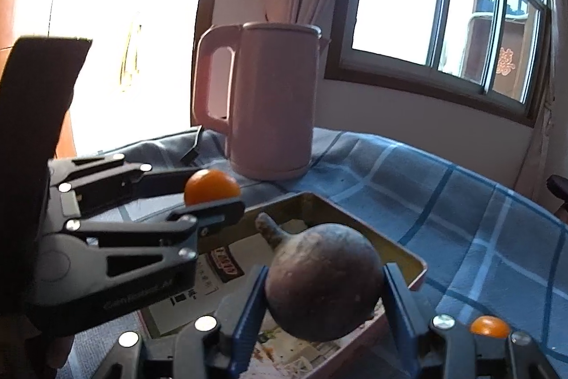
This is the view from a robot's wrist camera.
[request] Vertically in the frame, which direction is the dark fruit at (325, 278) from the large orange mandarin at (206, 184): down or up? Answer in JSON.
[reply] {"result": "down"}
[request] Compared with the dark fruit at (325, 278), is the large orange mandarin at (206, 184) on the right or the left in the picture? Answer in JSON.
[reply] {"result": "left"}
[request] The large orange mandarin at (206, 184) stays put while the dark fruit at (325, 278) is moved to it. Is that move closer to the camera or farther from the camera? Answer in JSON.
[reply] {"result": "farther"}
[request] Check this for me: is the dark fruit at (325, 278) wider than 30 millimeters? Answer in JSON.
[reply] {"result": true}
